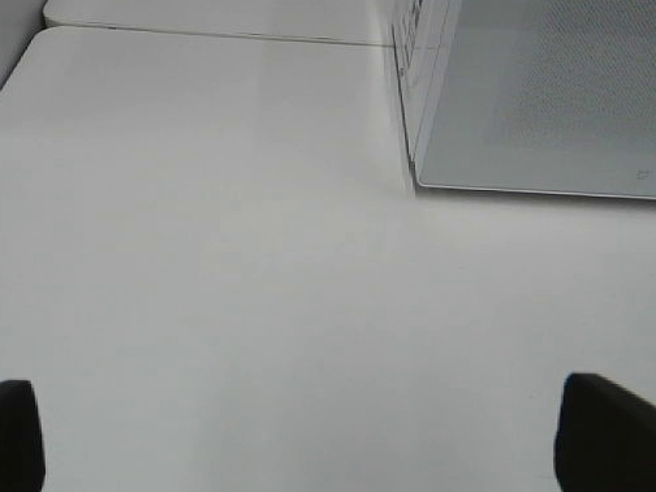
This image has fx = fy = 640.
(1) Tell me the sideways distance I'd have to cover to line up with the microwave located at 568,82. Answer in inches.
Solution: 7.7 in to the right
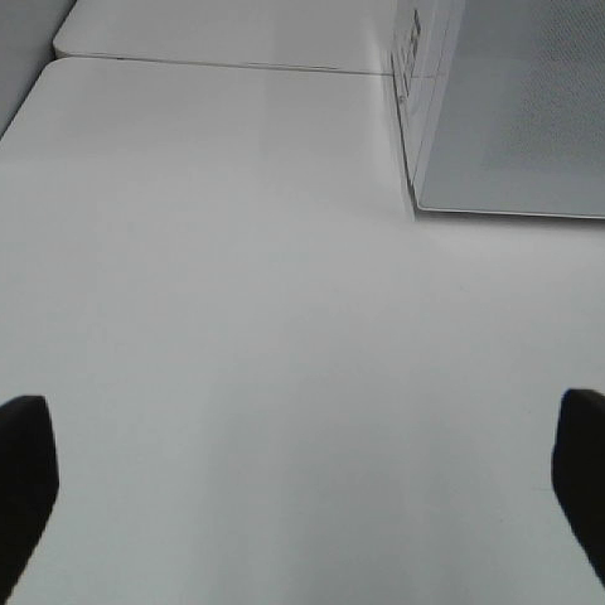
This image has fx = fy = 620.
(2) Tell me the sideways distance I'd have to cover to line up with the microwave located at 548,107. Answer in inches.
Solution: 6.9 in to the right
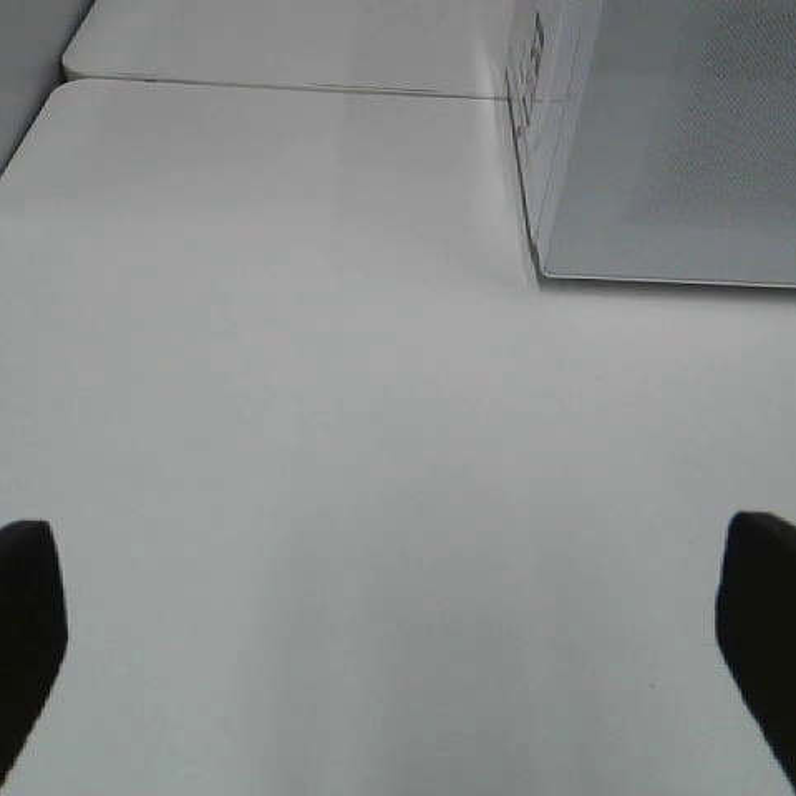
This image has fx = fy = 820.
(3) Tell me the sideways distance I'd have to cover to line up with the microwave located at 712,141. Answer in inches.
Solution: 7.2 in to the right
